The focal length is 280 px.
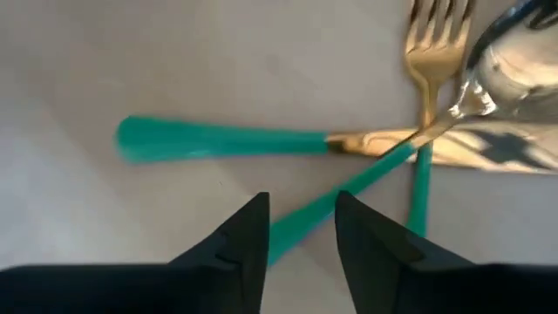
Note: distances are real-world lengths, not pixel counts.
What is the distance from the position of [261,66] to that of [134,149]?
0.079m

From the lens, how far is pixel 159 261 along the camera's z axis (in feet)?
0.470

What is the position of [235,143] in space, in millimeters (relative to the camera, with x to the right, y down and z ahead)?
(-20, -6, 137)

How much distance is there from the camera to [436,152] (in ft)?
0.390

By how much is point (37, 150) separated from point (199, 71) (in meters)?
0.107

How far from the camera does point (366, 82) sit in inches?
5.01

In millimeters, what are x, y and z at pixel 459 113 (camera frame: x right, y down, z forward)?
(76, -18, 118)

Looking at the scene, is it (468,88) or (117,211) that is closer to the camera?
(468,88)

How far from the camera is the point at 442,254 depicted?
0.060m

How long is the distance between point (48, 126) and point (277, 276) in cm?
15.2

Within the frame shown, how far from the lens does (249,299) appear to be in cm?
6.6

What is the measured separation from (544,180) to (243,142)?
12.6cm

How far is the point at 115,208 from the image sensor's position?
0.150 m

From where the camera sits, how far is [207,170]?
0.460ft

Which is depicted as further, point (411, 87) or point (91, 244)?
point (91, 244)

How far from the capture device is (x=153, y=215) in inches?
5.71

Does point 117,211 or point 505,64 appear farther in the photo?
point 117,211

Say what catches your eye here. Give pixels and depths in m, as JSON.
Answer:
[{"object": "fork", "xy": [427, 52], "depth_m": 0.122}, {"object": "spoon", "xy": [514, 52], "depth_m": 0.114}, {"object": "knife", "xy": [219, 140], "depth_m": 0.138}]
